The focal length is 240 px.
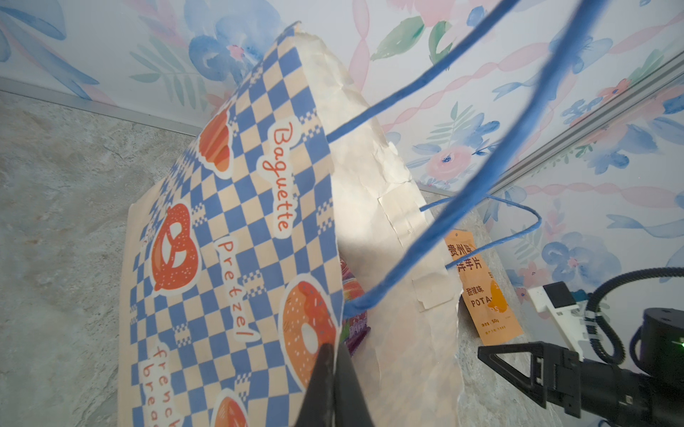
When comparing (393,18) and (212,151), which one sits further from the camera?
(393,18)

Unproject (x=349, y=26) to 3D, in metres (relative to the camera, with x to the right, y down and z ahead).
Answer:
(0.018, -0.268, 0.358)

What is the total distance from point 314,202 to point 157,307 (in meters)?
0.166

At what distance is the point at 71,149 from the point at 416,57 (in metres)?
0.538

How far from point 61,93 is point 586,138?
111.3 centimetres

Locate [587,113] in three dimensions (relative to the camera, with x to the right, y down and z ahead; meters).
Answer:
(0.638, -0.249, 0.610)

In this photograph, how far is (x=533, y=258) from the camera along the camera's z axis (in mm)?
712

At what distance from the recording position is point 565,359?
279mm

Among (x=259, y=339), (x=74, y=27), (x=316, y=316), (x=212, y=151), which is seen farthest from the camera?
(x=74, y=27)

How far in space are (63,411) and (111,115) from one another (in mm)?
360

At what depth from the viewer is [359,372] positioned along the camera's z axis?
244mm

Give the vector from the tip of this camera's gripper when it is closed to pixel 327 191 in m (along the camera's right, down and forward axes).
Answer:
(-0.005, -0.062, 0.017)

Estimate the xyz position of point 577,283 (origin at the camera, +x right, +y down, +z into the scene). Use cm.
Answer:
(62.5, 16.2, 62.0)

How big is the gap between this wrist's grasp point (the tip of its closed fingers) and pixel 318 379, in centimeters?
2.3

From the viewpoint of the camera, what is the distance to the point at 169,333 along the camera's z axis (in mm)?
180

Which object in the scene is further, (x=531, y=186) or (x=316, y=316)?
(x=531, y=186)

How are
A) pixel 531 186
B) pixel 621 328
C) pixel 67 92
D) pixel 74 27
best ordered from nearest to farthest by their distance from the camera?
pixel 74 27 → pixel 67 92 → pixel 621 328 → pixel 531 186

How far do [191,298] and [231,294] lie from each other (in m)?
0.043

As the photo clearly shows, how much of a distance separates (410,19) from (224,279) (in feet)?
1.405

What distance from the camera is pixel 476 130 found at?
0.600 m

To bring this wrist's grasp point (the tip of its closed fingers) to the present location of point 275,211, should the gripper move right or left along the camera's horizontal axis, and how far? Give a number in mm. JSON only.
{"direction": "left", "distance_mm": 35}

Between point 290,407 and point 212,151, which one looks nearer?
point 290,407

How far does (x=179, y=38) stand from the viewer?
33.7 centimetres

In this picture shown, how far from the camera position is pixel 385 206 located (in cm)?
28.3

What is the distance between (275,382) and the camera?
0.120 m

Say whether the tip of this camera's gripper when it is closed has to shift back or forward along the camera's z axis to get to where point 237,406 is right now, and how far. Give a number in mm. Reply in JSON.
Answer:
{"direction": "forward", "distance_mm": 41}

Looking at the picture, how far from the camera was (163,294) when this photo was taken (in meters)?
0.186
